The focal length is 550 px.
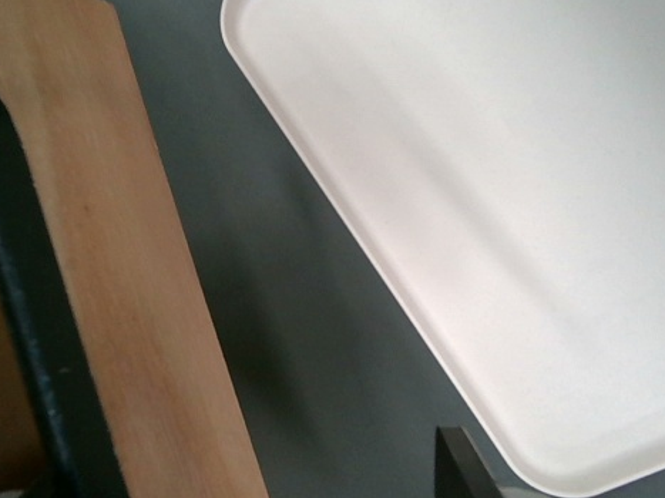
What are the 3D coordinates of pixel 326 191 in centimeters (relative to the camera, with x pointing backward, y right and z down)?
(-35.8, -0.4, -3.7)

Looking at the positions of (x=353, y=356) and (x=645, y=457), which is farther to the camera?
(x=353, y=356)

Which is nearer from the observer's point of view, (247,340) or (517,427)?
(517,427)

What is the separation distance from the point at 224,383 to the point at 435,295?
0.168 metres

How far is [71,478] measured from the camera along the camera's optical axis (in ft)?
0.348

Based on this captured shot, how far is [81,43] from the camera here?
0.198m

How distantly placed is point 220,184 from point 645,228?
266mm

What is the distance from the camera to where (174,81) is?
39.6 centimetres

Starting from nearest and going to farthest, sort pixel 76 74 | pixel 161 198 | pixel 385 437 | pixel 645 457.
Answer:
pixel 76 74, pixel 161 198, pixel 645 457, pixel 385 437

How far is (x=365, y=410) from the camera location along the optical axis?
369 mm

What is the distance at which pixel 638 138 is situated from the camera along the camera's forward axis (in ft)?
0.961

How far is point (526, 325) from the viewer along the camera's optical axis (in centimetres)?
32.3

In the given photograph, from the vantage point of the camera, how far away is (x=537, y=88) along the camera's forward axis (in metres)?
0.308

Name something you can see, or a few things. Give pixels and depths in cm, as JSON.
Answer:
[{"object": "handle", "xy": [24, 306], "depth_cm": 10.7}]

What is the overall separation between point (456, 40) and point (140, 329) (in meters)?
0.245

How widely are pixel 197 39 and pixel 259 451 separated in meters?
0.304

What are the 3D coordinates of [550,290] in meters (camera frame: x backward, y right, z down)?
(-0.316, 0.123, 0.024)

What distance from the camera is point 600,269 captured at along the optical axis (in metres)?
0.306
